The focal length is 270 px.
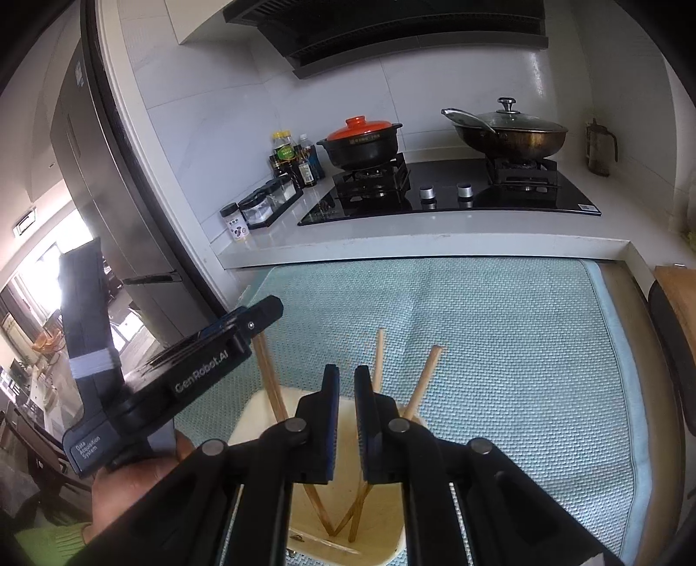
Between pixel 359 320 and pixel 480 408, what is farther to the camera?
pixel 359 320

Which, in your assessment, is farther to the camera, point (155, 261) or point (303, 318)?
point (155, 261)

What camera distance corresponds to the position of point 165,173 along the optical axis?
51.8cm

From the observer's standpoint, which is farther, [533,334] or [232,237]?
[232,237]

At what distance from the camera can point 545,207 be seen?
0.42m

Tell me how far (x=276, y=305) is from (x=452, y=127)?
0.93 metres

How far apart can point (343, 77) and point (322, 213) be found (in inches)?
23.04

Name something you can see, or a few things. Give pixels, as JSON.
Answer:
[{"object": "upright chopstick", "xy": [379, 348]}, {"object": "leaning chopstick", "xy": [424, 377]}]

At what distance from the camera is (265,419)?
8.59 inches

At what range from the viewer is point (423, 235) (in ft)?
1.54

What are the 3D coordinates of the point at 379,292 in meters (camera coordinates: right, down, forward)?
(0.062, -0.015, 0.469)

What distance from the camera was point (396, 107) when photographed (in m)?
0.75

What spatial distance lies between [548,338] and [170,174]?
2.842ft

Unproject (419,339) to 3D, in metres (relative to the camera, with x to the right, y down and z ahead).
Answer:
(0.110, 0.055, 0.373)

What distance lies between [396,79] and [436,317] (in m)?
0.84

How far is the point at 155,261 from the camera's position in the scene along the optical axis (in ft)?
2.55

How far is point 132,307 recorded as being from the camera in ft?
4.81

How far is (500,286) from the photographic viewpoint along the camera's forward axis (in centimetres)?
38.9
